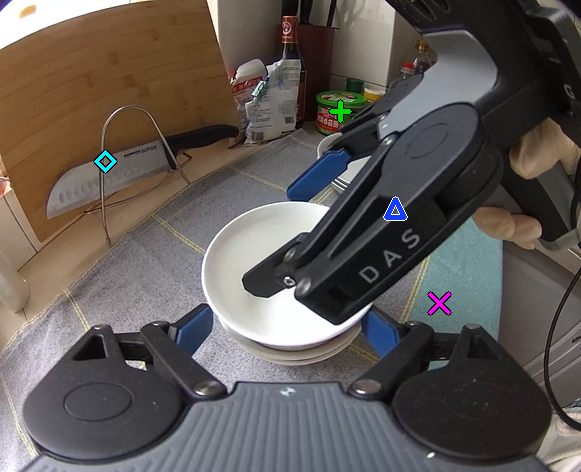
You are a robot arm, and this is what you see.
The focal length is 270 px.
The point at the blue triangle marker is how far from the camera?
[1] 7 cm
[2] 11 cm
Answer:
[1] 7 cm
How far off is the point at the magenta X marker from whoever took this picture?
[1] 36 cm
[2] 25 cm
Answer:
[2] 25 cm
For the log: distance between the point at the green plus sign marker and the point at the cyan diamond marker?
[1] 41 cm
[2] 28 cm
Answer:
[1] 41 cm
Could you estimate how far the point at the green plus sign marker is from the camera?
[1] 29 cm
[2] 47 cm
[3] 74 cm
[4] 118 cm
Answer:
[2] 47 cm
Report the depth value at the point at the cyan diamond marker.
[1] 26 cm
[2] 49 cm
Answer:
[1] 26 cm
